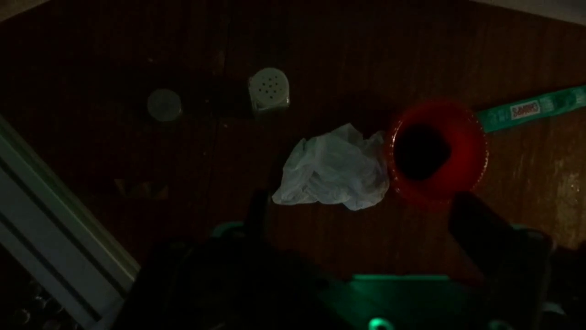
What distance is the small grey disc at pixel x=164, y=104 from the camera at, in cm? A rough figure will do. 44cm
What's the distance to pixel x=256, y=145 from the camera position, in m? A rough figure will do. 0.47m
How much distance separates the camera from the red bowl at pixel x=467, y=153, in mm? 476mm
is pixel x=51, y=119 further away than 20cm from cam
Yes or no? Yes
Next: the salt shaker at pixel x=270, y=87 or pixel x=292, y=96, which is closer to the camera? The salt shaker at pixel x=270, y=87
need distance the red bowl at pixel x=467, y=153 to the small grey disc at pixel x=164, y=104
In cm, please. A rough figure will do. 42cm
